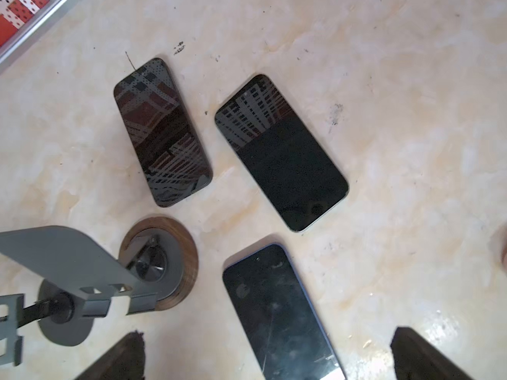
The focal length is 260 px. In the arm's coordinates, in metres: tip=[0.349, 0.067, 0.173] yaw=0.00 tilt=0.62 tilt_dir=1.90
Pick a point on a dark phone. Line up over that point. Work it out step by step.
Dark phone: pixel (166, 144)
Going straight down, the gripper lands at: (304, 278)
Error right in the picture ≈ -0.145 m
Error up in the picture ≈ 0.133 m
Picture right, in the arm's axes = (cos(yaw), sin(yaw)) = (cos(0.00), sin(0.00)) = (1.000, 0.000)
Picture up, in the arm's axes = (-sin(yaw), cos(yaw)) = (0.000, 1.000)
Move = error right × picture right + error up × picture up = -0.145 × (1.000, 0.000) + 0.133 × (0.000, 1.000) = (-0.145, 0.133) m
Goal = tip + move = (0.349, 0.067) + (-0.145, 0.133) = (0.204, 0.200) m
Distance to move = √((-0.145)² + 0.133²) = 0.197 m
Already lined up (within 0.02 m)? 0.197 ≥ 0.02, so no
